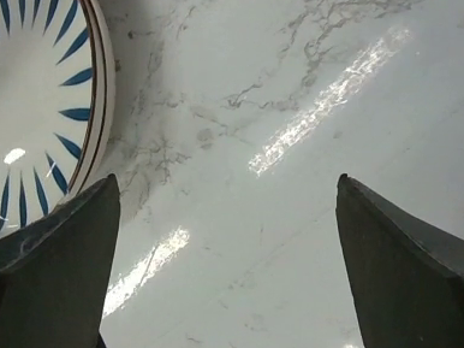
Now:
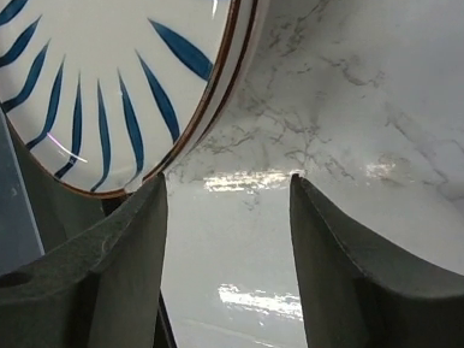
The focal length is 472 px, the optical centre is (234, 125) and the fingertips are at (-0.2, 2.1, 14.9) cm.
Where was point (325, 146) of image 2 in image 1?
[172, 149]
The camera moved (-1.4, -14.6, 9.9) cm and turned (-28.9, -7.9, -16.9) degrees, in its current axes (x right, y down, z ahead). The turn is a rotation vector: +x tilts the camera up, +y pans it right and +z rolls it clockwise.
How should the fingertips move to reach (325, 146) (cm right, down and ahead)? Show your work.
Match in image 1: (172, 149)
Lens distortion: small
Without the rotation = (172, 149) rotated by (28.9, 7.9, 16.9) degrees = (268, -113)
Disparity in y = -113 - 146 = -259 px
Pixels from centre = -113 - 125 = -238 px
Depth = (focal length · move down - pixels from centre · move ahead) / disparity = (472 · (-14.6) - (-238) · 9.9) / (-259) = (-6891.2 - (-2356.2)) / (-259) = -4535 / (-259) = 17.5 cm
Right of the camera = (x - centre x) · depth / focal length = (325 - 234) · 17.5 / 472 = 3.4 cm
Down from the camera = (y - centre y) · depth / focal length = (146 - 125) · 17.5 / 472 = 0.8 cm
Offset = (right, down, depth) - fingertips = (3.4, 0.8, 17.5) - (-0.2, 2.1, 14.9) = (3.6, -1.3, 2.6) cm
Between the fingers? no
